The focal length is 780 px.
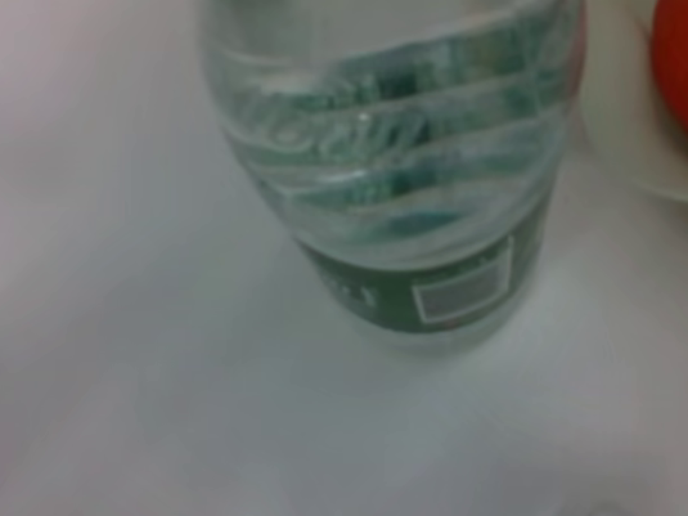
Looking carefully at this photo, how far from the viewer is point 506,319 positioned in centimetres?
21.3

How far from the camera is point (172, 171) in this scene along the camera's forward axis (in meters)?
0.245

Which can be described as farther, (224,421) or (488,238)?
(224,421)

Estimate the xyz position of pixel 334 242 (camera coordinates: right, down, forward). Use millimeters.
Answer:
(-2, -3, 133)

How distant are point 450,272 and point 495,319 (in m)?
0.074

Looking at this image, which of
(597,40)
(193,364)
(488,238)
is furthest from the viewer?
(193,364)

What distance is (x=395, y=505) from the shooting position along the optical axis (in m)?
0.202

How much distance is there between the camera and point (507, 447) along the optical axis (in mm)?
203

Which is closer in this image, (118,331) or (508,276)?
(508,276)

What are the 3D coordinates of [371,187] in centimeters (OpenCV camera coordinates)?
(0.4, -1.1, 11.8)

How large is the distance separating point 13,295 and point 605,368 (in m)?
0.174

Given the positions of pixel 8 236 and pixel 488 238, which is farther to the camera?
pixel 8 236

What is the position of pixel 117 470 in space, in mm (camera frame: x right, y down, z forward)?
(-63, 59, 217)

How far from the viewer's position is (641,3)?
0.204 meters

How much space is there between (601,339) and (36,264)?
0.168m

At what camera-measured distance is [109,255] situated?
239mm

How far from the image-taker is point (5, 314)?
0.781 ft

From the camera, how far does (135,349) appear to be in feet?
0.748

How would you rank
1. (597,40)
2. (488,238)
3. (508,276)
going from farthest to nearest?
(597,40) → (508,276) → (488,238)

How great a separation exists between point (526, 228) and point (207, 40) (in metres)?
0.150

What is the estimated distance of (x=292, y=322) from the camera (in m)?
0.223

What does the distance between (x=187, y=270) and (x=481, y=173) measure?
0.133 m

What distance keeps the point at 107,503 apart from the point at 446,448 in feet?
0.309
